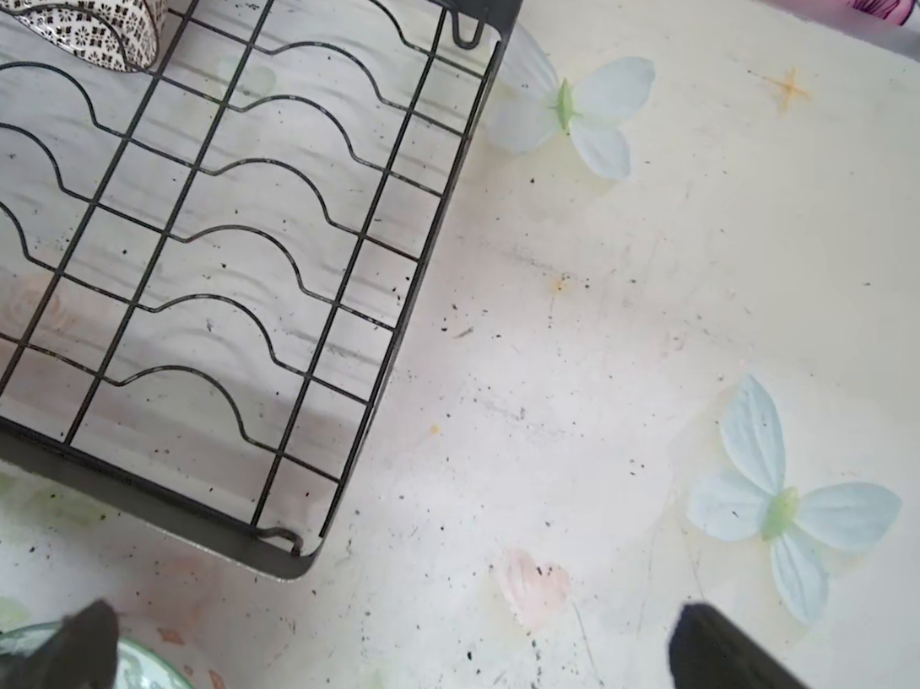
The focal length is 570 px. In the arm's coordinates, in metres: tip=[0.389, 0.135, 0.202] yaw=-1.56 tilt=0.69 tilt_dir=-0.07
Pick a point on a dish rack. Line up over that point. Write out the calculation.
Dish rack: pixel (110, 268)
Where the gripper would land: (365, 515)
Gap right in the picture ≈ -0.128 m
Gap up in the picture ≈ 0.113 m
Picture right, in the arm's axes = (cos(yaw), sin(yaw)) = (cos(-1.56), sin(-1.56)) = (0.011, -1.000)
Picture up, in the arm's axes = (-sin(yaw), cos(yaw)) = (1.000, 0.011)
Move = gap right × picture right + gap up × picture up = -0.128 × (0.011, -1.000) + 0.113 × (1.000, 0.011) = (0.112, 0.129) m
Goal = tip + move = (0.389, 0.135) + (0.112, 0.129) = (0.501, 0.264) m
Distance to move = √(0.112² + 0.129²) = 0.171 m
Lined up before moving (within 0.02 m)? 0.171 ≥ 0.02, so no
